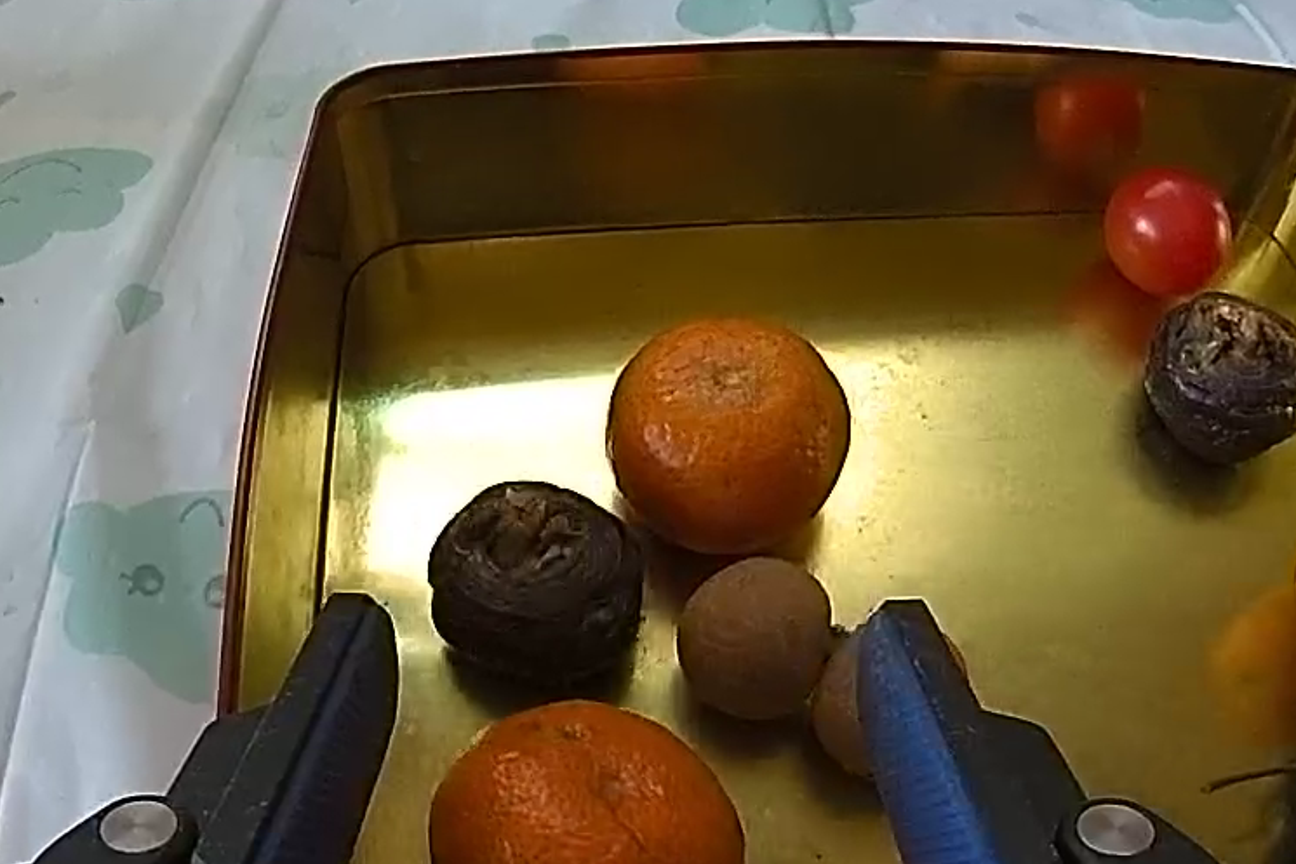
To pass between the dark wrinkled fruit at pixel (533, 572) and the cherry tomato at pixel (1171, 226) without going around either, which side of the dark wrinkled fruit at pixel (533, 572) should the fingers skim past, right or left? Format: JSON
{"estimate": "right"}
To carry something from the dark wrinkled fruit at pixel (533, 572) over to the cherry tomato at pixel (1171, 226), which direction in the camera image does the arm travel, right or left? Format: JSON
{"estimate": "right"}
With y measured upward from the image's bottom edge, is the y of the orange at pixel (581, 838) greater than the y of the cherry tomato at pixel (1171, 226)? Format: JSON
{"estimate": "no"}
